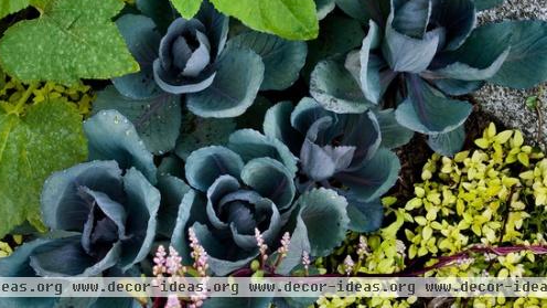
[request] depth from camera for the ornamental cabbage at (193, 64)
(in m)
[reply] 1.84
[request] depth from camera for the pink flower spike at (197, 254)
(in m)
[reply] 1.66
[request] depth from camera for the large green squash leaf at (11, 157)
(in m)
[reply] 1.88
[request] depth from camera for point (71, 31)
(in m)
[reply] 1.81
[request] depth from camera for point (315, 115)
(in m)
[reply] 1.87
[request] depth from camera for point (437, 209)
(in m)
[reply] 2.00
